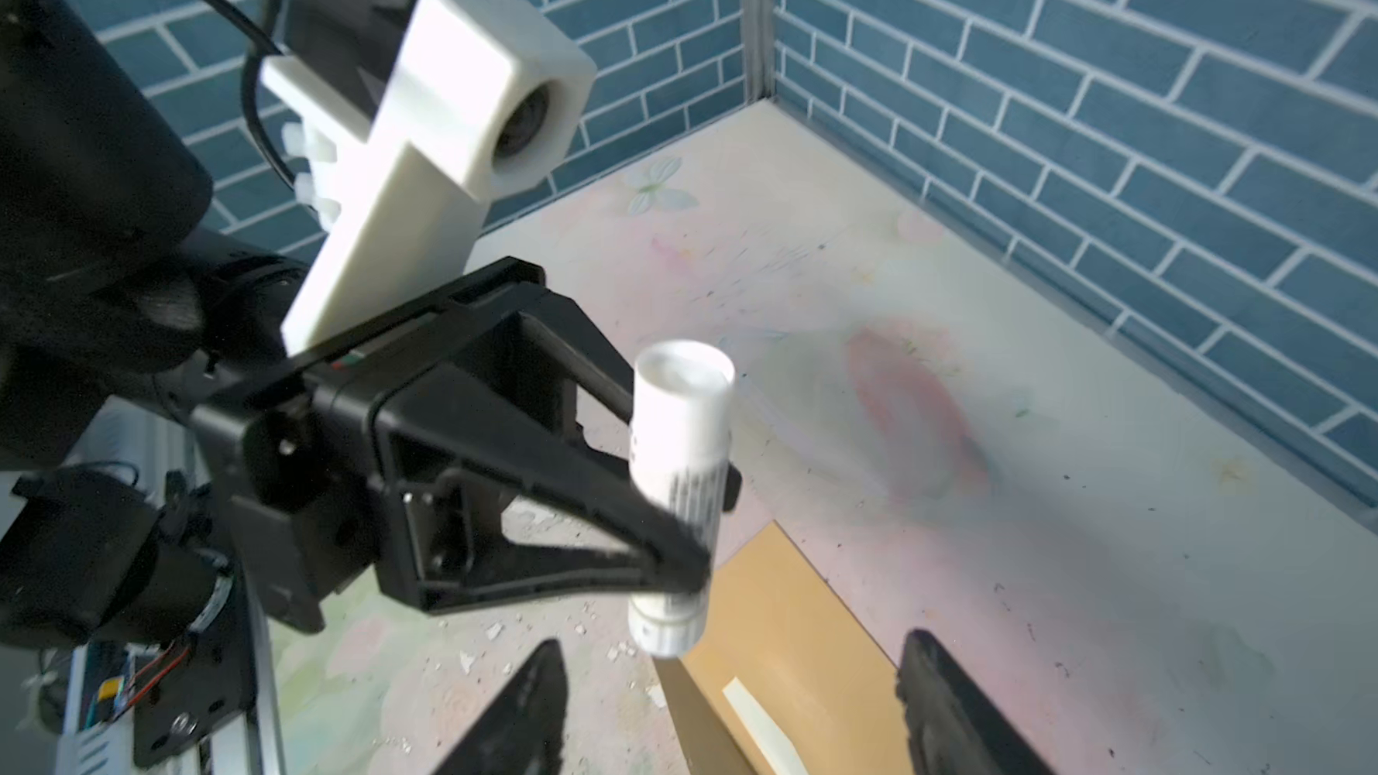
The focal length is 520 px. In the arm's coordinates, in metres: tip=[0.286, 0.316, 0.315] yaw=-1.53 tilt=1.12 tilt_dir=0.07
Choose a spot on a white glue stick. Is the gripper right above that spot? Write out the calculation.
White glue stick: pixel (683, 430)
Going straight down, the gripper lands at: (749, 755)
Gap right in the image ~ -0.008 m
Gap up in the image ~ 0.042 m
Image right, in the arm's axes = (cos(yaw), sin(yaw)) = (cos(-1.53), sin(-1.53)) = (0.041, -0.999)
Image up, in the arm's axes = (-sin(yaw), cos(yaw)) = (0.999, 0.041)
Move = gap right * image right + gap up * image up = -0.008 * (0.041, -0.999) + 0.042 * (0.999, 0.041) = (0.042, 0.010) m
Target = tip + move = (0.286, 0.316) + (0.042, 0.010) = (0.328, 0.326) m
Distance to move = sqrt(0.042**2 + 0.010**2) = 0.043 m
Lined up (within 0.02 m)? 0.043 >= 0.02, so no
